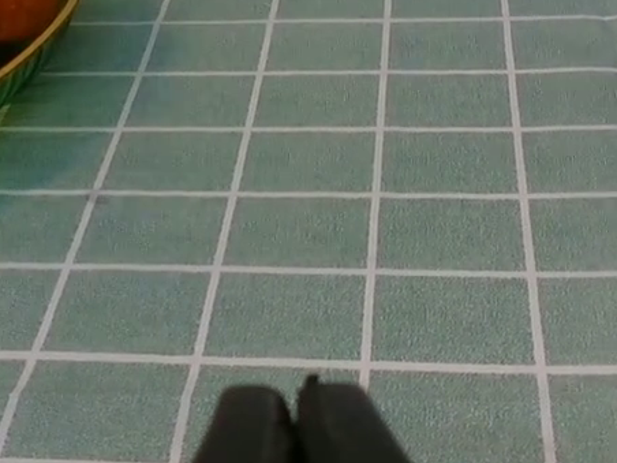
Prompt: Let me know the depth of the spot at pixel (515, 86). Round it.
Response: 45cm.

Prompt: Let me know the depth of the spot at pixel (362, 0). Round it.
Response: 51cm.

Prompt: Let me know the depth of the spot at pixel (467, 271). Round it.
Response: 37cm.

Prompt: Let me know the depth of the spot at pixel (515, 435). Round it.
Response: 31cm.

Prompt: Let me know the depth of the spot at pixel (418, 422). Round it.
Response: 32cm.

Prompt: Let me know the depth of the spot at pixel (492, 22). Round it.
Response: 49cm.

